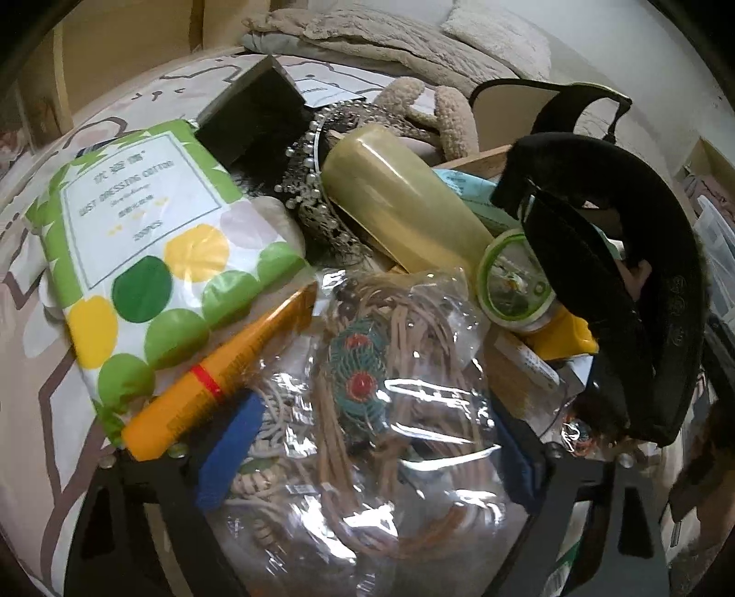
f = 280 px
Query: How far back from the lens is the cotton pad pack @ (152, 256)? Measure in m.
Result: 0.08 m
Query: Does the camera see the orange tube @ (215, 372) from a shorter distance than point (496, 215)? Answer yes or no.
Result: yes
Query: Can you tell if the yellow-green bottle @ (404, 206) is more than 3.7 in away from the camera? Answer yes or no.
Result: yes
